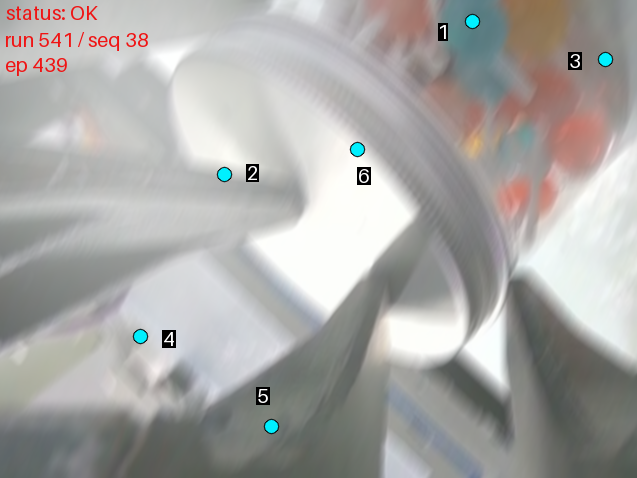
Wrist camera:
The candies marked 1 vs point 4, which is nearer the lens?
the candies marked 1
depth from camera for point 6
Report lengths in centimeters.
11.7 centimeters
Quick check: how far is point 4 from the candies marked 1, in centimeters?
82.5 centimeters
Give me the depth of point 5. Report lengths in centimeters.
7.5 centimeters
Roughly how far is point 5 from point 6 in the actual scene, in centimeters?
5.5 centimeters
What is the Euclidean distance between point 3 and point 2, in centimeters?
8.2 centimeters
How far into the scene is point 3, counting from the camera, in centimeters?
13.8 centimeters
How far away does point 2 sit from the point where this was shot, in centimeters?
13.8 centimeters
